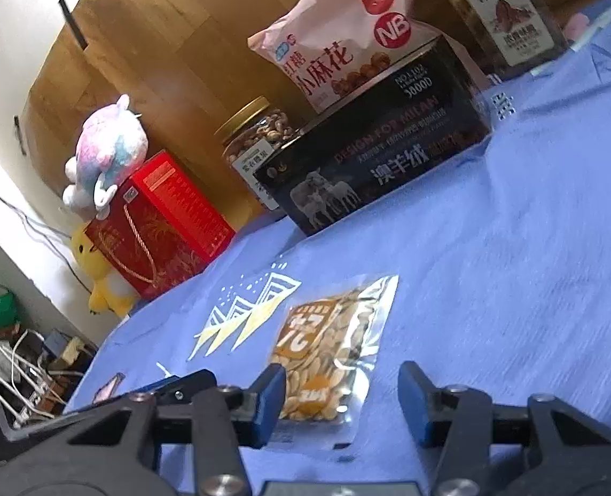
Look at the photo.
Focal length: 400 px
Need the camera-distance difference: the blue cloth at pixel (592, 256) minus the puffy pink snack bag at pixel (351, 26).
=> -23.0 cm
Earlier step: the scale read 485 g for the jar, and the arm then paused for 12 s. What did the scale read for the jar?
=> 485 g
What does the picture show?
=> A robot gripper faces a clear packet of tan, nut-like pieces on a blue cloth, with boxes, snack packages and plush toys behind it.
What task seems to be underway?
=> Picking up a snack packet
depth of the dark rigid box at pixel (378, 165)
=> 31.4 cm
